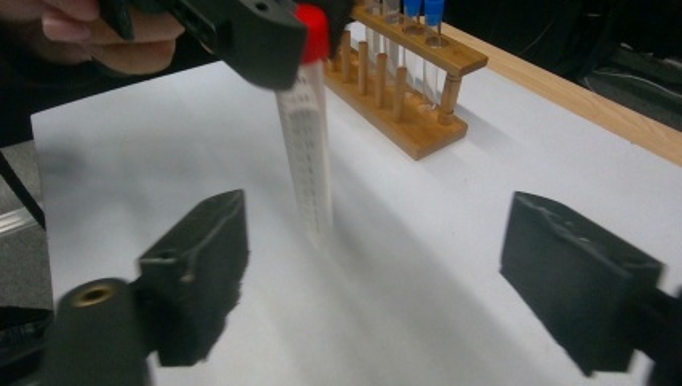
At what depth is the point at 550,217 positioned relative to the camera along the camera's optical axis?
75 millimetres

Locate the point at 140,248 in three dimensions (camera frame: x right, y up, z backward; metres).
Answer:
(-0.155, -0.043, -0.271)

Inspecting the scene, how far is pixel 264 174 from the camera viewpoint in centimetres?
32.3

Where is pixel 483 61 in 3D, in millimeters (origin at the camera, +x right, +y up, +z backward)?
(121, 111, -293)

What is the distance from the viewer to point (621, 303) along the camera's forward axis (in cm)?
6.0

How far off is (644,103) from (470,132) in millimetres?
1573

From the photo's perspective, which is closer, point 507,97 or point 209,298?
point 209,298

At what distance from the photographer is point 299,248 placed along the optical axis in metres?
0.269

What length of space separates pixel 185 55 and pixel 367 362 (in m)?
0.451

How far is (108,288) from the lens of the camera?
0.226ft

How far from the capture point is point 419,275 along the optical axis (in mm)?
252

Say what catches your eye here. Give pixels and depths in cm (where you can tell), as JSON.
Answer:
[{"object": "red-capped tube", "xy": [308, 135]}, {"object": "wooden rack", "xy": [402, 89], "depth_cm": 32.2}]

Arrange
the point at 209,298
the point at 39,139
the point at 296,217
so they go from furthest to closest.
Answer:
the point at 39,139, the point at 296,217, the point at 209,298

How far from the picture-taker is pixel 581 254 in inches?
2.63

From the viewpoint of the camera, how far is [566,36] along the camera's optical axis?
4.368ft

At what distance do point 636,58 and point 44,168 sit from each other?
226.1 cm

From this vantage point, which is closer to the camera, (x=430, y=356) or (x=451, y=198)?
(x=430, y=356)

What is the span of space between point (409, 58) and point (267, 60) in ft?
0.945
